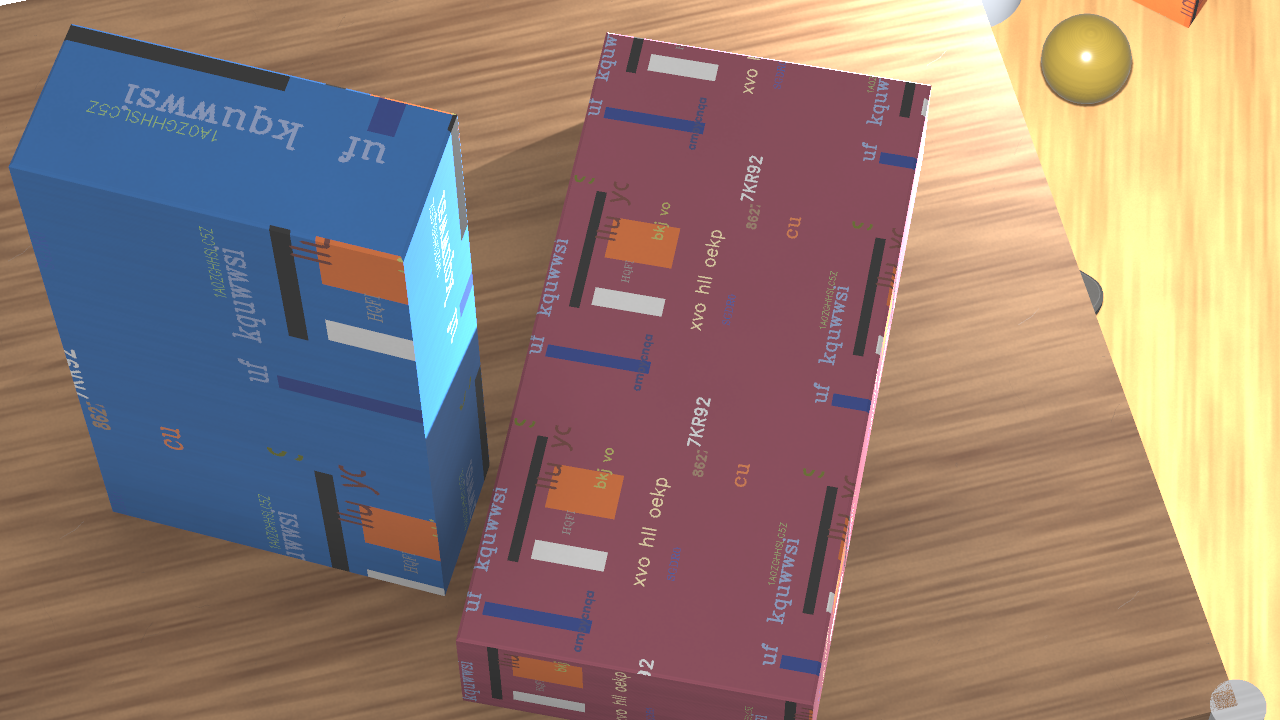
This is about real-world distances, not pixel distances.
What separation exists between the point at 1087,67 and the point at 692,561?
2.361 feet

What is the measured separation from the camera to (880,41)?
0.97 meters

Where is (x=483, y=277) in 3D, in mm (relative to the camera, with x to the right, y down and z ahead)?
(-42, -22, 929)

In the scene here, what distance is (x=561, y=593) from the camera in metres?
0.84

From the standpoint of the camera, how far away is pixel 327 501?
2.799 feet

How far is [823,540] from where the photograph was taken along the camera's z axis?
33.44 inches

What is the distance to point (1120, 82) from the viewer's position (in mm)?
1530

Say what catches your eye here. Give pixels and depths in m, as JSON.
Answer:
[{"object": "box", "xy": [696, 392], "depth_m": 0.870}]

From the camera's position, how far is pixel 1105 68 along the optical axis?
1.52 m

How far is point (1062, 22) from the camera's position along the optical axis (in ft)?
5.03

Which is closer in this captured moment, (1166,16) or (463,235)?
(463,235)

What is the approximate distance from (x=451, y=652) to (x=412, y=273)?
155mm

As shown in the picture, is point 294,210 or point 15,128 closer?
point 294,210

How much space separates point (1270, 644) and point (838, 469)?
0.61 m

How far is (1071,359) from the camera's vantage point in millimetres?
916

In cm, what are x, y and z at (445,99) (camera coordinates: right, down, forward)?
(-5.4, -7.2, 95.7)

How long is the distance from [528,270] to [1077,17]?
653 millimetres
